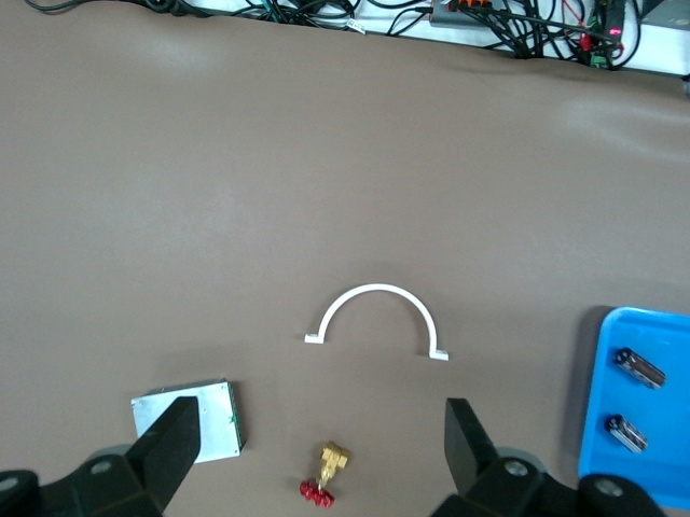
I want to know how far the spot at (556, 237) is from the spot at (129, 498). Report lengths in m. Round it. 0.63 meters
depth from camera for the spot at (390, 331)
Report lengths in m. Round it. 0.59 meters
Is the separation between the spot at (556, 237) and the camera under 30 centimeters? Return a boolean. false
